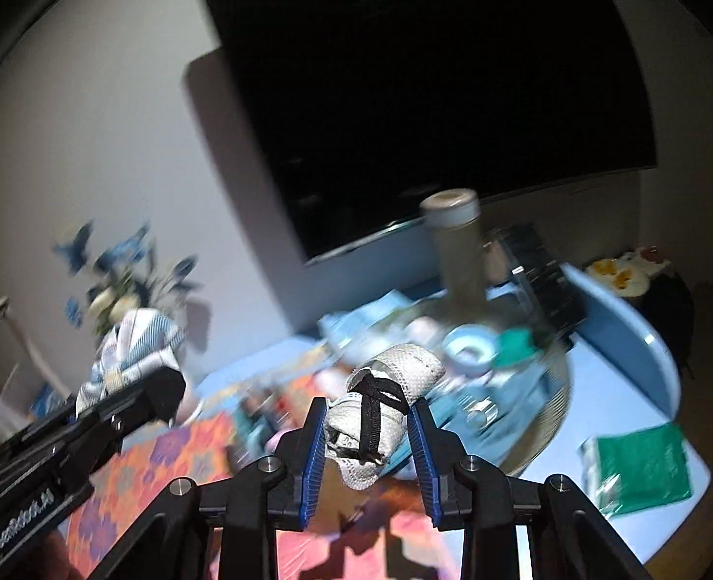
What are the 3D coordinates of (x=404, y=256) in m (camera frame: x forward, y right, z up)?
(0.574, 0.092, 0.065)

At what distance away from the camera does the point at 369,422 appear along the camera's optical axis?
3.74 inches

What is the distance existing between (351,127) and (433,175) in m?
0.136

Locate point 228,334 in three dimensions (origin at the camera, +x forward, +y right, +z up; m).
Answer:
(0.557, -0.255, -0.083)

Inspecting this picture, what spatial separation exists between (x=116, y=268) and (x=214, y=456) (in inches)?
14.62

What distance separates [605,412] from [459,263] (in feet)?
0.893

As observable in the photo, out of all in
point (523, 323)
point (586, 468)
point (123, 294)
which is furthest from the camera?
point (123, 294)

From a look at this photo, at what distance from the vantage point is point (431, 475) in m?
0.069

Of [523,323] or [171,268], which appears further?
[171,268]

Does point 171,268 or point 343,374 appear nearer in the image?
point 343,374

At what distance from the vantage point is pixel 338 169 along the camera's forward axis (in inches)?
14.99

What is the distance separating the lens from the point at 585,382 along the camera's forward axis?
0.922ft

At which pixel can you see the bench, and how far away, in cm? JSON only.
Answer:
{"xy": [607, 374], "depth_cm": 27.4}

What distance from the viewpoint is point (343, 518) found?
239 mm

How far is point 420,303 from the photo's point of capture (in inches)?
16.43

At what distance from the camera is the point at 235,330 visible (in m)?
0.556

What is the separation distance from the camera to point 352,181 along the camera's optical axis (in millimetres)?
391

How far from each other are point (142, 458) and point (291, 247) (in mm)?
495
